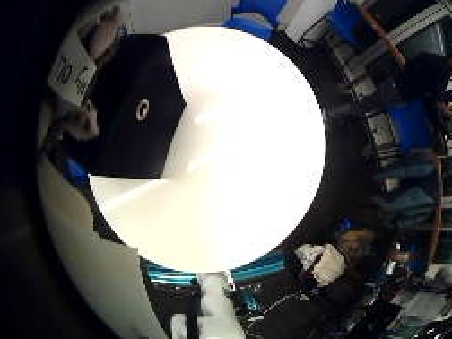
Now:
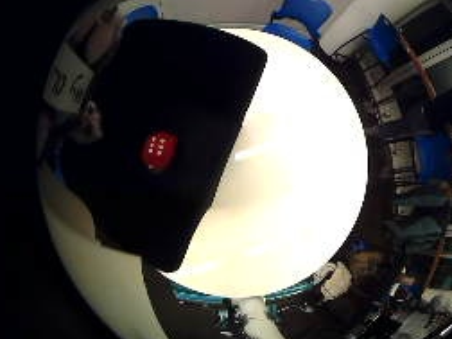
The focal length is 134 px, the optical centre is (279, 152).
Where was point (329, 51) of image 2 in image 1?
[295, 38]
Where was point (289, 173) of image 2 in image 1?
[230, 141]
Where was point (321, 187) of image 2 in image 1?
[267, 154]
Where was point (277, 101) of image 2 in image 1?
[217, 80]
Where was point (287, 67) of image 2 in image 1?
[230, 51]
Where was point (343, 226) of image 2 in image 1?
[301, 195]
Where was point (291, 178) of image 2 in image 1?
[232, 146]
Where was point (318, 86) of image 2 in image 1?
[260, 63]
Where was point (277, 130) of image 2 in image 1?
[216, 104]
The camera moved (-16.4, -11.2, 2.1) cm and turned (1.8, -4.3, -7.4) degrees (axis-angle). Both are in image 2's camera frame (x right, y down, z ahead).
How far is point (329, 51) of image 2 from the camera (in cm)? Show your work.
In image 1: (295, 38)
Lens distortion: too large to triangulate
Depth by eye ≈ 160.1 cm
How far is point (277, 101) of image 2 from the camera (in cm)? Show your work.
In image 1: (217, 80)
Lens distortion: too large to triangulate
Depth by eye ≈ 46.2 cm
